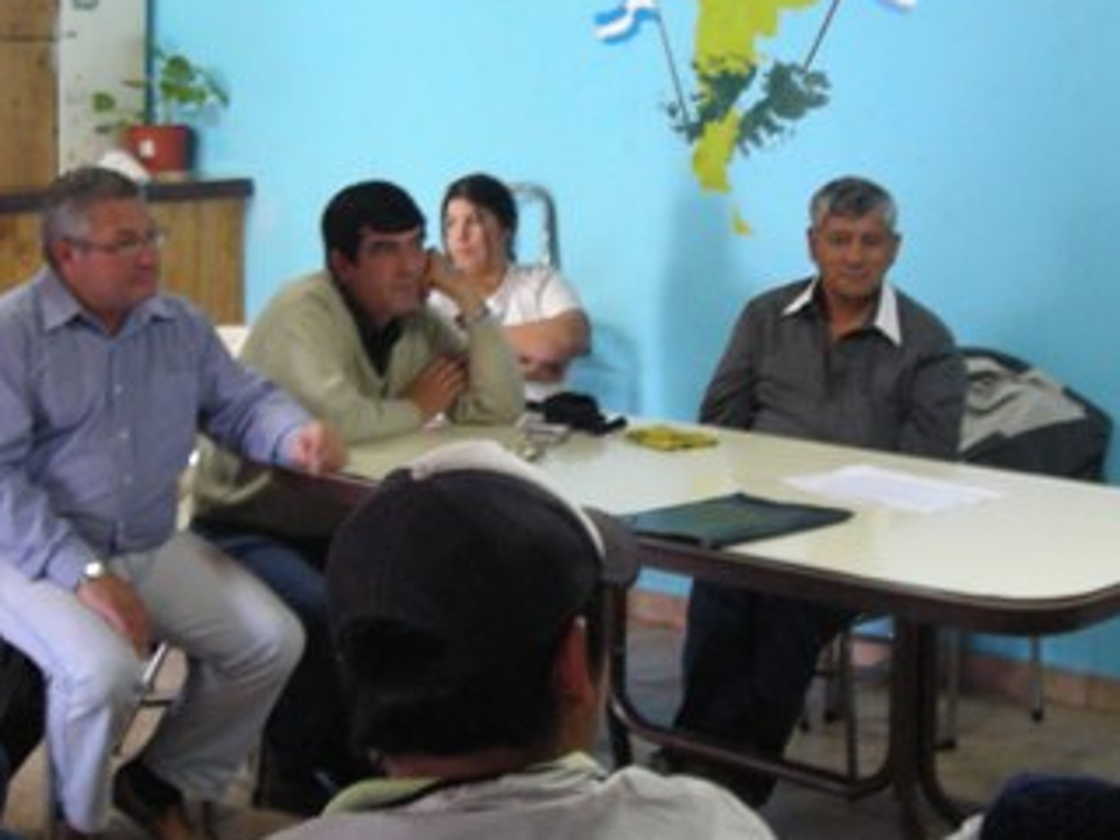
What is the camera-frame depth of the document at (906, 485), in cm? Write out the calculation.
Opposite edges: (790, 479), (995, 497)
Actual size parallel to the image plane ≈ 36.0 cm
Size in the image = √((995 - 790)² + (497 - 479)²) = 206 px
Focal length ≈ 2460 px
Distance = focal length · actual size / size in the image = 2460 · 36.0 / 206 = 429.9 cm
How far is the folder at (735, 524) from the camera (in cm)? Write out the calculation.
Opposite edges: (621, 520), (850, 513)
Actual size parallel to the image plane ≈ 37.2 cm
Size in the image = √((850 - 621)² + (520 - 513)²) = 229 px
Distance = focal length · actual size / size in the image = 2460 · 37.2 / 229 = 399.6 cm
